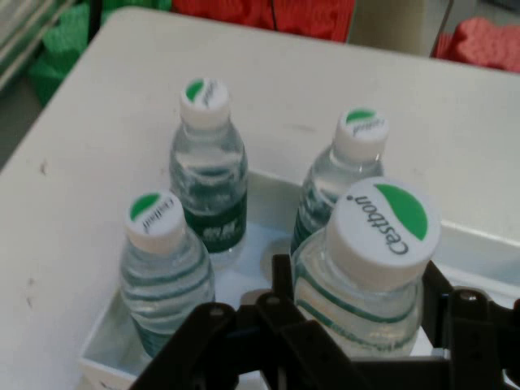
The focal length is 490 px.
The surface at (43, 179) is 0.0 centimetres above the table.
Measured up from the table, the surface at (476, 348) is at 30.2 centimetres.
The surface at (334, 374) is 30.9 centimetres above the table.
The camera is 40.5 centimetres above the table.
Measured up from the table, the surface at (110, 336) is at 5.4 centimetres.
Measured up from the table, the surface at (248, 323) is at 27.5 centimetres.
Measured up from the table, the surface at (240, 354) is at 27.5 centimetres.
